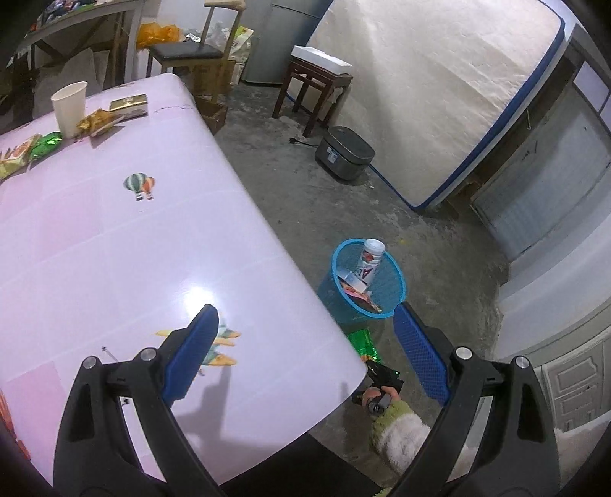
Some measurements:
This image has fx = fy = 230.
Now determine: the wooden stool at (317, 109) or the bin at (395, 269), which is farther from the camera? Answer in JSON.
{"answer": "wooden stool"}
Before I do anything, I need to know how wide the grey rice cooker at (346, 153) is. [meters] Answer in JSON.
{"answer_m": 0.278}
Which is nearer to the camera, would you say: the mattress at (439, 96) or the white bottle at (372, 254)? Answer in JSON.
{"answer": "white bottle"}
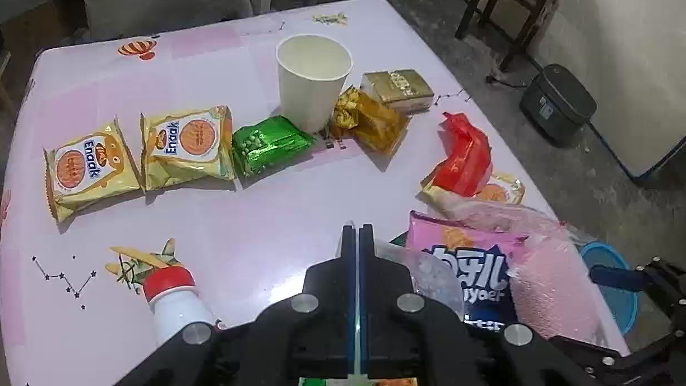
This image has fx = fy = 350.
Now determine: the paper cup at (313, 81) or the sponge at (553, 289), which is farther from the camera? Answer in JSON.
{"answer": "paper cup"}
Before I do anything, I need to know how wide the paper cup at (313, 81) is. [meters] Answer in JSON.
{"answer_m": 0.061}
